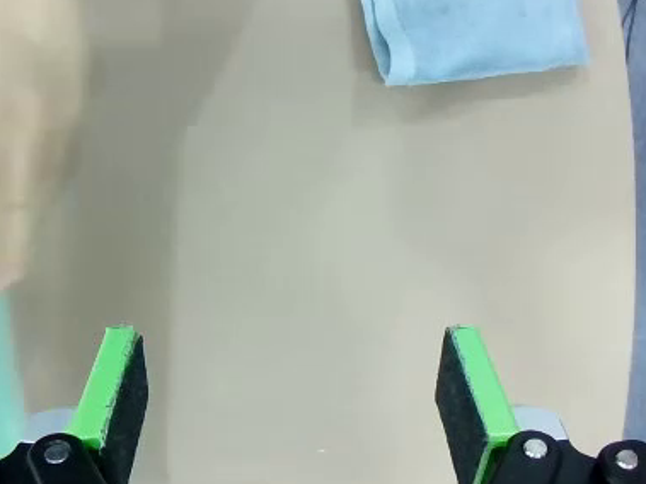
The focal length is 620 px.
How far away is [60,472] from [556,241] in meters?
0.465

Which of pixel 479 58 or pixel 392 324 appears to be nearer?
pixel 479 58

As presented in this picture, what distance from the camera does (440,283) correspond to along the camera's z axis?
49.8 cm

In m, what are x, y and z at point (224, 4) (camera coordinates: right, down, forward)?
(-0.082, -0.200, 0.491)

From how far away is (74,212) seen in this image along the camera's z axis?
50.9cm

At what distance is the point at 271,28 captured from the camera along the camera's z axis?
19.32 inches

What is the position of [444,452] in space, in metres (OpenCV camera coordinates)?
(0.106, 0.182, 0.508)

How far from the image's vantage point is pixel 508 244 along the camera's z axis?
0.493m

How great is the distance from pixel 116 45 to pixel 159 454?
365 millimetres

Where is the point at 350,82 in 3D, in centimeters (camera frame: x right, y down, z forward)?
(2.3, -12.9, 49.1)

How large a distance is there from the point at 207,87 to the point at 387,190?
171 millimetres

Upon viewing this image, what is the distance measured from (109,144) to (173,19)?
12.1 centimetres

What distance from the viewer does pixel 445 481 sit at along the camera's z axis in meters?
0.509

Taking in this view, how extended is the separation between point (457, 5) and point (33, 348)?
1.562ft

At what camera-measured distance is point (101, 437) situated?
4.13 inches

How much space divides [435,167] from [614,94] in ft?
0.567

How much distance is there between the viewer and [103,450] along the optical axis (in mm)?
105

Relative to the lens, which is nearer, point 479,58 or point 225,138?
point 479,58

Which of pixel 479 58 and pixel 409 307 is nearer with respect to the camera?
pixel 479 58

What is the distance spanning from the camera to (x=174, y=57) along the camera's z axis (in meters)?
0.496

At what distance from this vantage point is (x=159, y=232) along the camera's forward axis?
0.507 m
